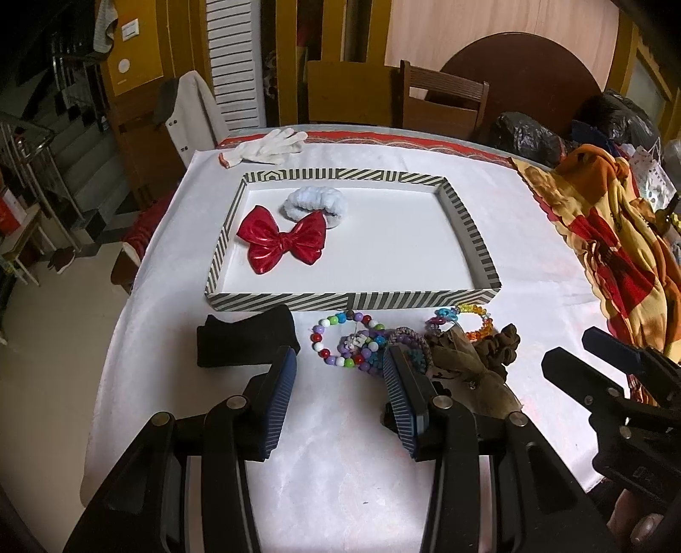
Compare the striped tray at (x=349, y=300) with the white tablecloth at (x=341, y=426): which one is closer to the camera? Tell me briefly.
Going with the white tablecloth.

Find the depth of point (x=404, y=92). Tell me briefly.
29.1 in, roughly.

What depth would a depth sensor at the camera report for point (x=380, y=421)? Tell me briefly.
Approximately 8.4 in.

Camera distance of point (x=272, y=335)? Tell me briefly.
Roughly 8.7 in.

